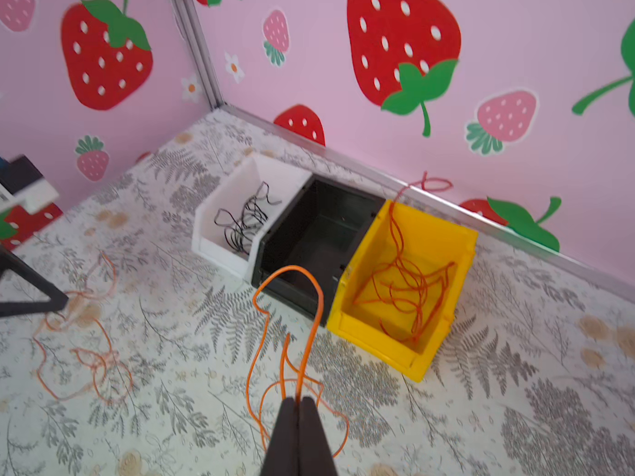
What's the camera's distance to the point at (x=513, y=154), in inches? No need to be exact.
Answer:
17 inches
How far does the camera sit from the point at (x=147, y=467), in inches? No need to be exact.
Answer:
13 inches
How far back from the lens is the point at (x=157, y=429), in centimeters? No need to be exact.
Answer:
36 centimeters
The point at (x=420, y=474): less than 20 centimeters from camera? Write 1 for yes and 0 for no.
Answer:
0
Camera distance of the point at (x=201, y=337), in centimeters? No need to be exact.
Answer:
42 centimeters
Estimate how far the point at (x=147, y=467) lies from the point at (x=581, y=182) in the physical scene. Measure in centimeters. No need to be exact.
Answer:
61 centimeters
